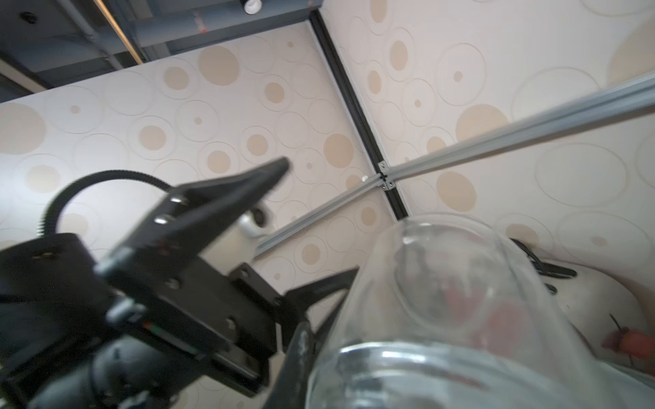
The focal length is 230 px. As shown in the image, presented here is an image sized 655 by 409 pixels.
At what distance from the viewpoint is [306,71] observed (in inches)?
27.98

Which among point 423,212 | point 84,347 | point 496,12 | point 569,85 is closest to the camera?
point 84,347

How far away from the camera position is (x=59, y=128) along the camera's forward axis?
0.51 metres

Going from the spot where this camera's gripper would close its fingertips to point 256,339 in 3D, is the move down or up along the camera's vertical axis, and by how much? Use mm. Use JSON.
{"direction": "down", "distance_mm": 32}

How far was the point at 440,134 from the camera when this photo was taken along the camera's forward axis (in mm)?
537

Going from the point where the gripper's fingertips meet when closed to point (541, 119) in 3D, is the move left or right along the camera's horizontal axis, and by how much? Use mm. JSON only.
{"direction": "right", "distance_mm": 327}

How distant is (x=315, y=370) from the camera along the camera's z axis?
0.257ft

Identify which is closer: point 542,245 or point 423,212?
point 542,245

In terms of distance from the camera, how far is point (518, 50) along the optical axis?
356mm

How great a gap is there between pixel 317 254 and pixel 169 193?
1.912 ft

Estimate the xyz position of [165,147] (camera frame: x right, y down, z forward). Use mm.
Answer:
(-405, -132, 576)

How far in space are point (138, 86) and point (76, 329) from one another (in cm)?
63.2

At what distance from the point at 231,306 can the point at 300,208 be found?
542 mm

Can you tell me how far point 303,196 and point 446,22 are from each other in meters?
0.49

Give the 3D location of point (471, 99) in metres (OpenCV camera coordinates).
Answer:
(0.283, -0.188, 0.445)

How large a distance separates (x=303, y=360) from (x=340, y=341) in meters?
0.02

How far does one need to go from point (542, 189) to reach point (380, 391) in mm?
512

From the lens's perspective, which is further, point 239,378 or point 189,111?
point 189,111

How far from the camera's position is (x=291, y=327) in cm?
17.5

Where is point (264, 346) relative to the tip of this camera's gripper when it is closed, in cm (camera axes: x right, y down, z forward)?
(-4.2, 3.9, 5.8)

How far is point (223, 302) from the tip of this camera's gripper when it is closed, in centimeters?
7.6

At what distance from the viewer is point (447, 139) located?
1.740ft

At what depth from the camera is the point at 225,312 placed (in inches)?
5.27

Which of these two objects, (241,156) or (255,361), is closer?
(255,361)

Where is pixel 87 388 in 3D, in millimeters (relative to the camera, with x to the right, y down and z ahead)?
(-135, 98, 129)

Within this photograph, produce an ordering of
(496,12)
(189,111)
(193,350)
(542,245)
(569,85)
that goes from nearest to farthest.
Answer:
(193,350) < (569,85) < (496,12) < (542,245) < (189,111)

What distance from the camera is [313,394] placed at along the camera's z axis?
80 millimetres
